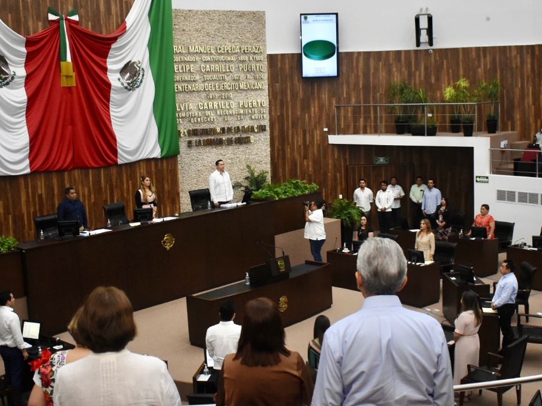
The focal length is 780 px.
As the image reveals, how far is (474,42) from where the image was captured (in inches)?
720

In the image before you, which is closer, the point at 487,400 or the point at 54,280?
the point at 487,400

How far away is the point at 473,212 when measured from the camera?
732 inches

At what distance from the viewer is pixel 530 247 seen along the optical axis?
13831 millimetres

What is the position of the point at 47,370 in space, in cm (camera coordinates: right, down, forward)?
(-90, 67, 315)

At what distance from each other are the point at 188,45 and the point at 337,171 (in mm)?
5165

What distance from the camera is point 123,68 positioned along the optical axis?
14.6 m

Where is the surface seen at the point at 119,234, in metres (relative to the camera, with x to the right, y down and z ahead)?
(-2.35, 0.48, 12.12)

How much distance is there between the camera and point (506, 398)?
28.8 feet

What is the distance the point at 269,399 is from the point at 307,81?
16.3m

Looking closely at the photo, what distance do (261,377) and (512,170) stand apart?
14578 millimetres

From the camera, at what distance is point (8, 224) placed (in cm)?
1321

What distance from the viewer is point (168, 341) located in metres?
11.0

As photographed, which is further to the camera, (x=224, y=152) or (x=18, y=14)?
(x=224, y=152)

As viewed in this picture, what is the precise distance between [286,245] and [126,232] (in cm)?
384

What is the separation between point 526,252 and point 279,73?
7.92 metres

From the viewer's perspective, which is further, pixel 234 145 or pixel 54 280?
pixel 234 145

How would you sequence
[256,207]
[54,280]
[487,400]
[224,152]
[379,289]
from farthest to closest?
[224,152] → [256,207] → [54,280] → [487,400] → [379,289]

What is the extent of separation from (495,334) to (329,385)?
7802 mm

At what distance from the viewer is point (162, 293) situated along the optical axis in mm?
12862

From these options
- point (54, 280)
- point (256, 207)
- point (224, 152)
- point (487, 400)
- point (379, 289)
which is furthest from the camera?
point (224, 152)

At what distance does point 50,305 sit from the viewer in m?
11.4

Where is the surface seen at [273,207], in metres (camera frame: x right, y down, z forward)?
(0.05, 0.09, 14.70)
